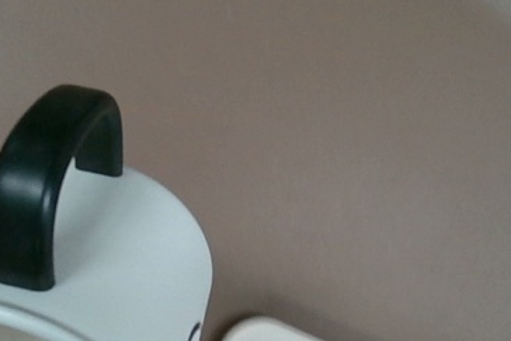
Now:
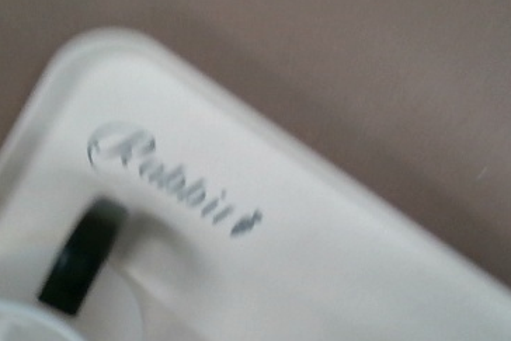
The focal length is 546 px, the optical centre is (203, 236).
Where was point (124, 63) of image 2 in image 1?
[256, 328]
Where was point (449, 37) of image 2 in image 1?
[411, 285]
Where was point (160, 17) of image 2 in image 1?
[270, 301]
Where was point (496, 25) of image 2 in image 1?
[431, 276]
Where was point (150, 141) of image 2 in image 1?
out of view
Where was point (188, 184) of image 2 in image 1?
out of view
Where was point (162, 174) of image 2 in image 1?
out of view
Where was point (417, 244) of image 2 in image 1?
out of view
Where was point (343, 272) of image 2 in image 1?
out of view
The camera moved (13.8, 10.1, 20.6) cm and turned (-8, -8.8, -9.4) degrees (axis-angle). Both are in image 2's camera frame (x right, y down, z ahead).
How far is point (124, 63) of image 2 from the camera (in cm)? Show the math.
Match in image 1: (256, 328)
Lens distortion: small
Without the rotation = (256, 328) rotated by (8, 8.8, 9.4) degrees = (331, 267)
Parallax in x = 331 - 124 = 207 px
Pixels from centre = 331 - 203 = 128 px
Depth = (focal length * move right - pixels from centre * move ahead) / parallax = (546 * 13.8 - 128 * 20.6) / 207 = (7534.8 - 2636.8) / 207 = 4898 / 207 = 23.7 cm
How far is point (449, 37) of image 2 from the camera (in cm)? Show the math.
Match in image 1: (411, 285)
Lens distortion: small
Without the rotation = (411, 285) rotated by (8, 8.8, 9.4) degrees = (506, 252)
Parallax in y = 252 - 37 = 215 px
Pixels from centre = 252 - 236 = 16 px
Depth = (focal length * move down - pixels from centre * move ahead) / parallax = (546 * 10.1 - 16 * 20.6) / 215 = (5514.6 - 329.6) / 215 = 5185 / 215 = 24.1 cm
